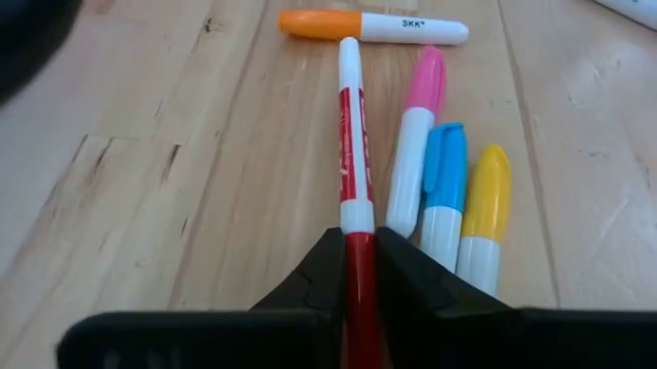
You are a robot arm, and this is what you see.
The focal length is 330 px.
Which is farther away in this picture, point x=341, y=265 or the orange-capped marker near x=371, y=25? -> The orange-capped marker near x=371, y=25.
What's the camera depth reading for point x=494, y=112? -> 0.120 m.
Along the viewing direction, how far away is the red-and-white marker near x=350, y=144? -> 0.095 m.
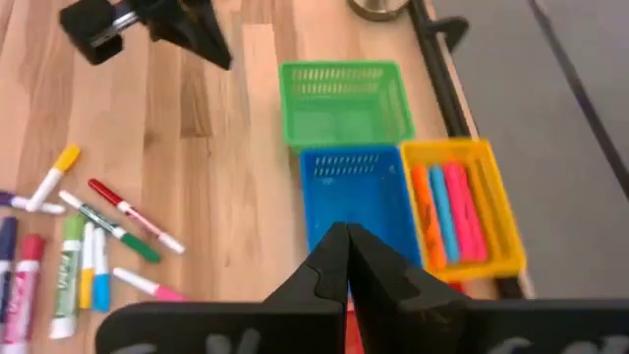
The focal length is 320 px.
Which is farther away in this picture, point x=552, y=186 or the yellow basket near x=496, y=265? -> Point x=552, y=186.
What's the camera depth reading for point x=19, y=143? -> 0.371 m.
Along the viewing direction, how far away is point x=107, y=175? -> 0.370 m.
